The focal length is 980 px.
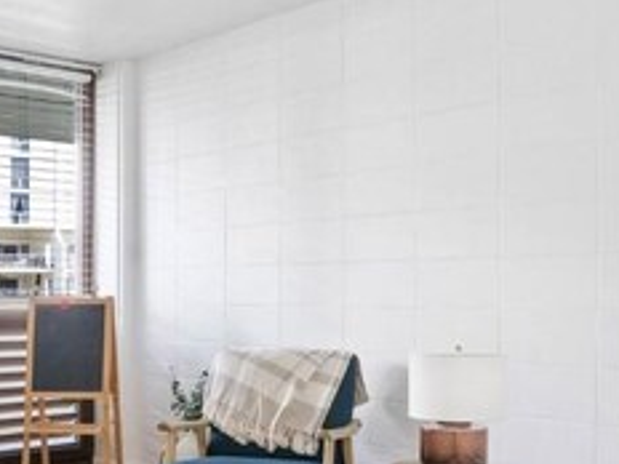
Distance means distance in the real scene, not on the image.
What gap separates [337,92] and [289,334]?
3.88ft

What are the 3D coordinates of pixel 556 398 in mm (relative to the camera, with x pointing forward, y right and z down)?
(3752, 923, 634)

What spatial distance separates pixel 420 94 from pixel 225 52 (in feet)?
4.54

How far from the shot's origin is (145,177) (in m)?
5.76

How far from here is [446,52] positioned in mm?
4204

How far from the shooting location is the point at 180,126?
552 centimetres

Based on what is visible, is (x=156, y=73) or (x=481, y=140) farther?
(x=156, y=73)

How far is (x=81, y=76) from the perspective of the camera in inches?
232

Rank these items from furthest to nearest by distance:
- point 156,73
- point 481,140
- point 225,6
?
point 156,73, point 225,6, point 481,140

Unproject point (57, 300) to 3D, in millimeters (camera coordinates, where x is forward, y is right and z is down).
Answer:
(5256, -1383, 374)

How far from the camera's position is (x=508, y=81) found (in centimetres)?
398

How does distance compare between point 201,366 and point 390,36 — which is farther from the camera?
point 201,366

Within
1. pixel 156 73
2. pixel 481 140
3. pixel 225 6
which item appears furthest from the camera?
pixel 156 73

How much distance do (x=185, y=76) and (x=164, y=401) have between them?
1844 mm

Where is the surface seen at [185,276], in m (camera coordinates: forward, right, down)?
(5.42, -0.70, 0.25)

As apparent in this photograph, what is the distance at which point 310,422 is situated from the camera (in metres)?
3.89

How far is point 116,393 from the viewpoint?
17.2 feet

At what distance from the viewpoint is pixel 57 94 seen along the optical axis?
580 centimetres

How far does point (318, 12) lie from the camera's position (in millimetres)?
4748

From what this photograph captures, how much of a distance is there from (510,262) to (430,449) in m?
0.89

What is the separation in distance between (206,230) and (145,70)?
1.13 m

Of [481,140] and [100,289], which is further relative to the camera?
[100,289]

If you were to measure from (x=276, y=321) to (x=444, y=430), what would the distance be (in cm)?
157
